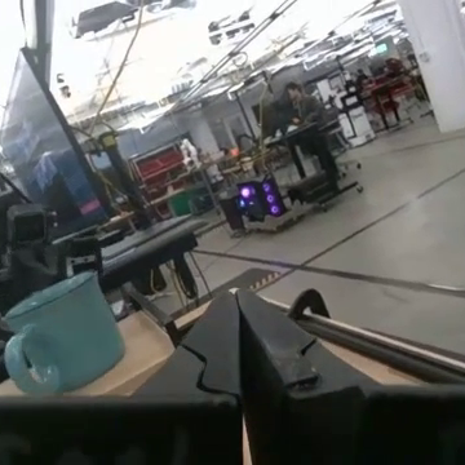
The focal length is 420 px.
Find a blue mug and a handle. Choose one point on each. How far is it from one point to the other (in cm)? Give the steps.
Blue mug: pixel (67, 341), depth ≈ 41.4 cm
Handle: pixel (45, 385), depth ≈ 40.9 cm
Gap in the image plane ≈ 4.7 cm
Depth gap = 41.4 − 40.9 = 0.5 cm
Total distance = √(gap in the image plane² + depth gap²) = √(4.7² + 0.5²) = 4.7 cm
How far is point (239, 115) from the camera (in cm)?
540.5
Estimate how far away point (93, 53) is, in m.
4.738
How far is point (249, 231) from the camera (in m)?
5.055
